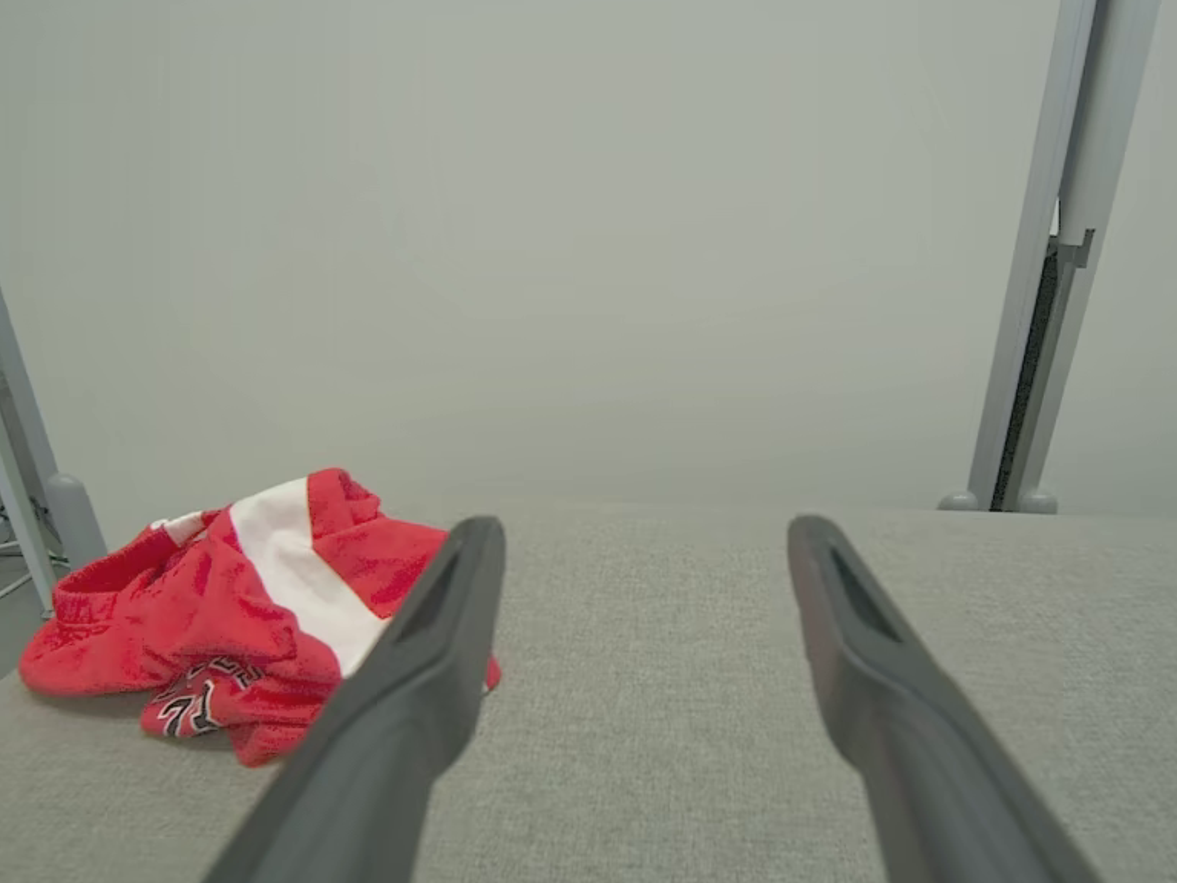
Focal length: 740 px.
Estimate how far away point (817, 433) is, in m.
0.779
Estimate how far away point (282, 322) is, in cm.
77.3
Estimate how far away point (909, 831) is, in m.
0.068
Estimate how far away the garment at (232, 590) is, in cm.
29.6
